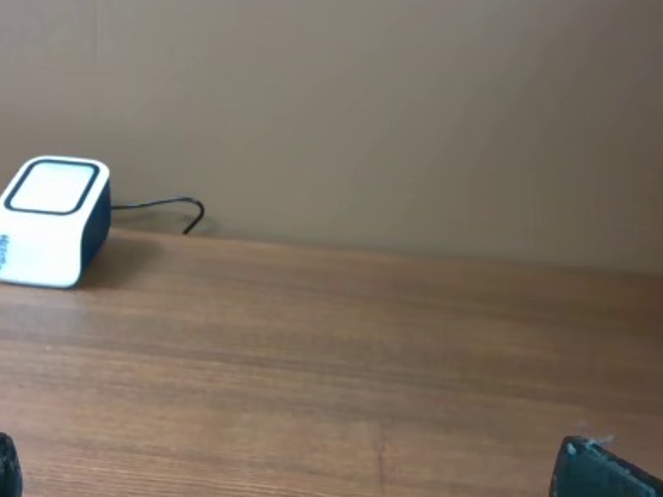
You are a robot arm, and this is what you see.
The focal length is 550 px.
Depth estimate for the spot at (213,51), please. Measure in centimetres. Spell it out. fifty-six centimetres
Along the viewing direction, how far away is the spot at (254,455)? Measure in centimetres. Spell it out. thirty-four centimetres
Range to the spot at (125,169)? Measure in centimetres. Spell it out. sixty-one centimetres
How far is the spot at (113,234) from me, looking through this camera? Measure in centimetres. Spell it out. sixty-one centimetres
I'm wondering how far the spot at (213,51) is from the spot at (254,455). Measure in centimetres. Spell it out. forty-one centimetres
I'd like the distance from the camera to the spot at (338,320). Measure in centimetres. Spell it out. fifty centimetres
